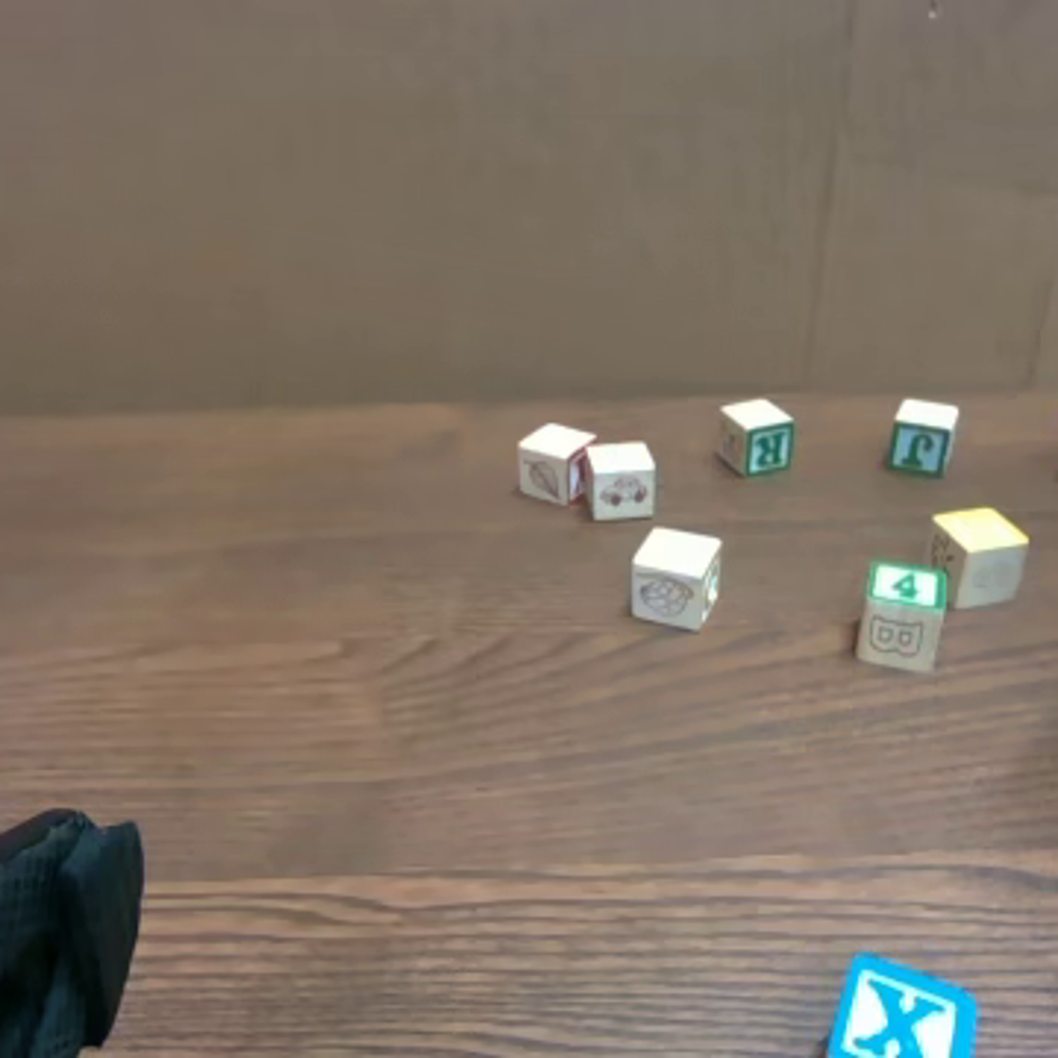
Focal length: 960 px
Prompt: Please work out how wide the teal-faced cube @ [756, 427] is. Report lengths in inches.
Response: approx. 1.5 in

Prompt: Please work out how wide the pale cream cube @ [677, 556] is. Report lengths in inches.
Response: approx. 1.4 in

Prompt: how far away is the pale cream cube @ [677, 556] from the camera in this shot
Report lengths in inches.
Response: approx. 15.6 in

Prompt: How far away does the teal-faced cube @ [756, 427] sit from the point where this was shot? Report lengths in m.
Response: approx. 0.505 m

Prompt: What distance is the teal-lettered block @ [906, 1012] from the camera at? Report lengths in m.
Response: approx. 0.222 m

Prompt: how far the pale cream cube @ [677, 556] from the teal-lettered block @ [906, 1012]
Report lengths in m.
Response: approx. 0.204 m

